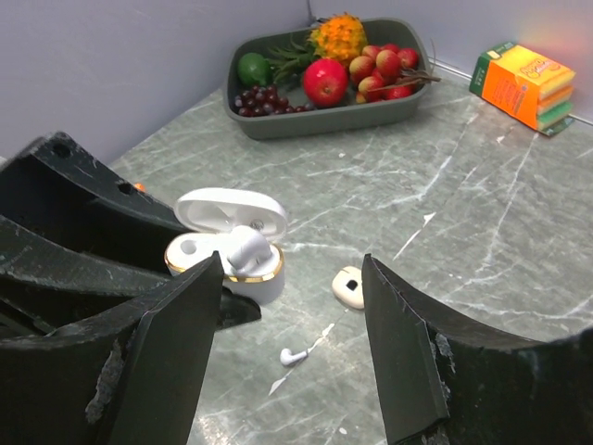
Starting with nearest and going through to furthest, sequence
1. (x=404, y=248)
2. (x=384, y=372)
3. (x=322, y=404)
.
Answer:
1. (x=384, y=372)
2. (x=322, y=404)
3. (x=404, y=248)

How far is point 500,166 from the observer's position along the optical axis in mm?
548

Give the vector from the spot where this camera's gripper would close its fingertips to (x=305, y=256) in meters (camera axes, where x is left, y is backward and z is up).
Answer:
(-0.008, -0.359, -0.031)

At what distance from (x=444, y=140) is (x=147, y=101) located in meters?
0.547

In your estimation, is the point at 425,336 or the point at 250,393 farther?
the point at 250,393

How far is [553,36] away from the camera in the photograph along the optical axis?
1.823 ft

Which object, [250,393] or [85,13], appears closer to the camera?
[250,393]

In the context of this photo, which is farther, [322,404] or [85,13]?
[85,13]

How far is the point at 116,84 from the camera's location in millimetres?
638

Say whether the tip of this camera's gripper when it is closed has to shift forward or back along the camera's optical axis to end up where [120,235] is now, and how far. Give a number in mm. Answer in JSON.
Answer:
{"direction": "forward", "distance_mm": 36}

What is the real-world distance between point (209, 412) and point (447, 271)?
336 millimetres

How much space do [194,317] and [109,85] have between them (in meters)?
0.656

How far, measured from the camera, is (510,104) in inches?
23.07

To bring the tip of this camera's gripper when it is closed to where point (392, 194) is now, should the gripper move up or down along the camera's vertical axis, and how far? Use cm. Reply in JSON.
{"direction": "up", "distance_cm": 5.8}

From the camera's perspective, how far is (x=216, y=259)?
0.142m

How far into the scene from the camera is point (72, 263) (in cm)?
14.8

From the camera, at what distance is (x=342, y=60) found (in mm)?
650

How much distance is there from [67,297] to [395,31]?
726 mm

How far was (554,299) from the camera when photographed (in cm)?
43.0

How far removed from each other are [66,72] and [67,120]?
7.8cm

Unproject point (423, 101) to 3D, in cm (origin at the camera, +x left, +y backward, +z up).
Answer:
(-21.5, -64.8, 21.2)

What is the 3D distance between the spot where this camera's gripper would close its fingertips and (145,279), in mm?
63

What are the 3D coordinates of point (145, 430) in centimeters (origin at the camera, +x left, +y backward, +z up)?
(3.6, -8.2, -4.8)

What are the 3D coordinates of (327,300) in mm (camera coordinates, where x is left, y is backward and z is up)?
(-31, -468, -103)

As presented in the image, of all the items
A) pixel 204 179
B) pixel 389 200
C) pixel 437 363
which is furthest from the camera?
pixel 204 179

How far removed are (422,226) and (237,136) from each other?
36.3cm

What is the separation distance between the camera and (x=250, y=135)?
0.637 meters
